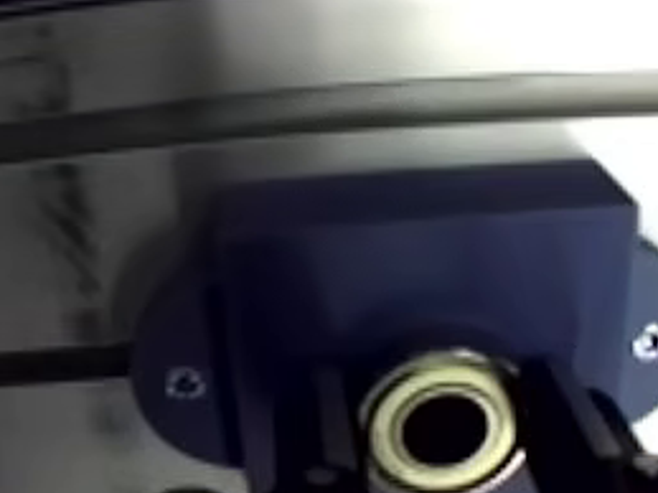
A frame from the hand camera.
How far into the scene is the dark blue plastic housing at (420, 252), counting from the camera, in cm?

17.0 centimetres

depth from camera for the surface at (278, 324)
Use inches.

6.8 inches

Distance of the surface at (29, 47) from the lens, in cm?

17.4 centimetres

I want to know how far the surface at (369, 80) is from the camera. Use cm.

18.2 centimetres

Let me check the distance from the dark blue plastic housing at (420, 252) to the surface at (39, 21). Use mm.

82 millimetres

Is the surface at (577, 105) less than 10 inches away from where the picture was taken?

Yes

